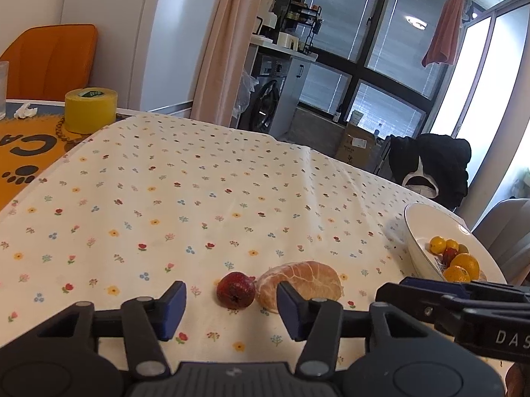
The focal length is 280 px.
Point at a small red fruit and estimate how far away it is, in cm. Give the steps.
Pixel: (235, 289)
Opposite edges: (215, 291), (256, 291)
Apparent span = 256 - 215 = 41 px
Actual span ≈ 2.6 cm
Depth = focal length * actual span / apparent span = 280 * 2.6 / 41 = 17.8 cm
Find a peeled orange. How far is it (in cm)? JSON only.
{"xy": [301, 281], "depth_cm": 19.3}
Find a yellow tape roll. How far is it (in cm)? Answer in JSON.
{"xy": [91, 110], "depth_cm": 32.3}
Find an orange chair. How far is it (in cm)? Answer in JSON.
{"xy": [52, 60], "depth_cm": 69.7}
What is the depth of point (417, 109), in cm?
207.6
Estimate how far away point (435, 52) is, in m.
1.338
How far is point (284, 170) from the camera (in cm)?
36.7
